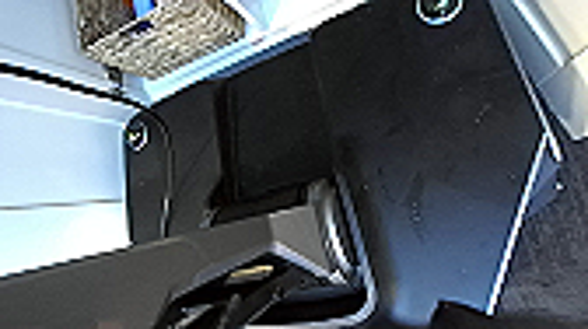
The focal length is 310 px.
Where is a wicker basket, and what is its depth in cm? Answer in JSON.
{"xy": [145, 47], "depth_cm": 66.5}
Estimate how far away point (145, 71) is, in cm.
76.1
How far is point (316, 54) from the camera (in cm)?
46.1
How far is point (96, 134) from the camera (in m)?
0.66
